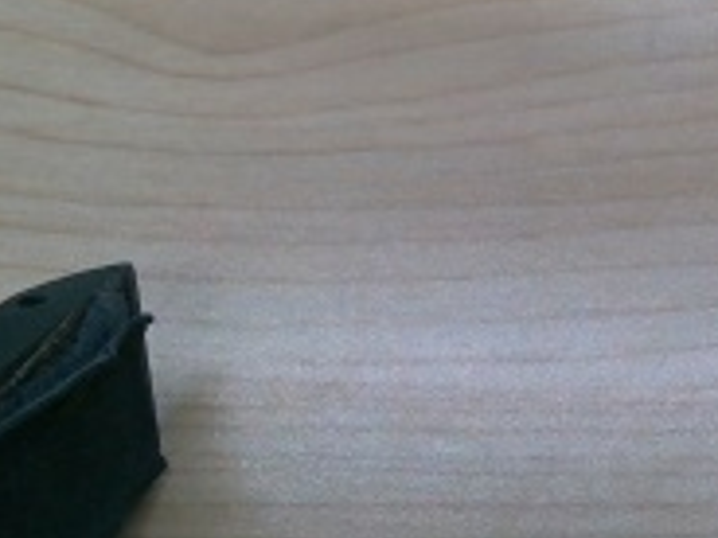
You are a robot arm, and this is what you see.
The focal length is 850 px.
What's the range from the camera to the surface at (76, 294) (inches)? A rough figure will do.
3
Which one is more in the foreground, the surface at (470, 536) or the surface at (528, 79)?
surface at (470, 536)
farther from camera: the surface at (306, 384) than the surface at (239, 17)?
No.
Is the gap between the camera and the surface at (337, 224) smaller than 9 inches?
Yes.
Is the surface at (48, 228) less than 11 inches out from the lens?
Yes.
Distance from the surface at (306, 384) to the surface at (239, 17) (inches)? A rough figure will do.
2
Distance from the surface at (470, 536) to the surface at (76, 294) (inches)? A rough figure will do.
2
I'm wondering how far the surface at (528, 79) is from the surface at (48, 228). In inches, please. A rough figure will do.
3
